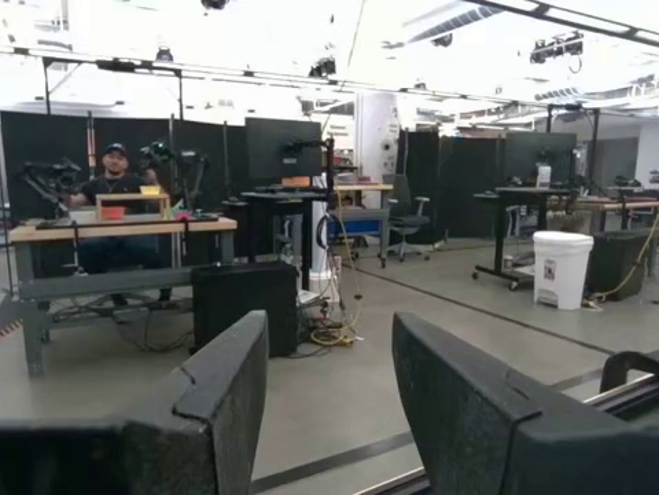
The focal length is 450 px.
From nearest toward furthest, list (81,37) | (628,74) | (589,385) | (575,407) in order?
1. (575,407)
2. (589,385)
3. (81,37)
4. (628,74)

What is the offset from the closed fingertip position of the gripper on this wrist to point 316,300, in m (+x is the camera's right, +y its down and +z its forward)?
(-0.102, 0.366, 3.140)

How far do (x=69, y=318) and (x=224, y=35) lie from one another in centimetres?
280.7

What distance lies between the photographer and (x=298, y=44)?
437.7 cm

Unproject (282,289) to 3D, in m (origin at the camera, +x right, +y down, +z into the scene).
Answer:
(-0.280, 0.244, 2.578)

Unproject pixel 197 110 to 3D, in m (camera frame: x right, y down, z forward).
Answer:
(-1.265, -1.300, 4.145)

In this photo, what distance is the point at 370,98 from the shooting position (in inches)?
197.28

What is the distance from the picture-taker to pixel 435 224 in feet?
17.843

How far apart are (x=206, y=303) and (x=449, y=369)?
2.523 m

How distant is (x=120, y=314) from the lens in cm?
294.3

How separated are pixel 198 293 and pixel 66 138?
4.993 ft

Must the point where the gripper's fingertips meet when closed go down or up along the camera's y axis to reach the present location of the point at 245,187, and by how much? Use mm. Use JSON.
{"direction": "up", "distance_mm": 427}

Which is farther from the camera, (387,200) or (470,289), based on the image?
(387,200)

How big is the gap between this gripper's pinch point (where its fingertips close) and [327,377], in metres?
2.441

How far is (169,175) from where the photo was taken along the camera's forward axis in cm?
272.2

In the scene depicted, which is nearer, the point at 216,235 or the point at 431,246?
the point at 216,235

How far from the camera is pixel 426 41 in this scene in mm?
4939

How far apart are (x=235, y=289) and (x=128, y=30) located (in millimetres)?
2582

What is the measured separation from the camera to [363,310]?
139.93 inches

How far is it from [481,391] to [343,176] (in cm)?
481.8

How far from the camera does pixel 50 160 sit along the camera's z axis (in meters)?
2.869

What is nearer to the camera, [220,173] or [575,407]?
[575,407]

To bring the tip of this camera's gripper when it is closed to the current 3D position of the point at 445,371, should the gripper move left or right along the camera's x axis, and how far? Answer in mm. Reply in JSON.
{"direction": "right", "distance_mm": 20}

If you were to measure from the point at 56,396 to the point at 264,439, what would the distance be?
1150 mm

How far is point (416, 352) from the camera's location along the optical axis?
90mm

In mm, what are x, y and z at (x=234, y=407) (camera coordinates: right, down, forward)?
(-15, 25, 69)

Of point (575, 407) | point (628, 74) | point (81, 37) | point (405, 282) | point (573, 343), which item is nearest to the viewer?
point (575, 407)
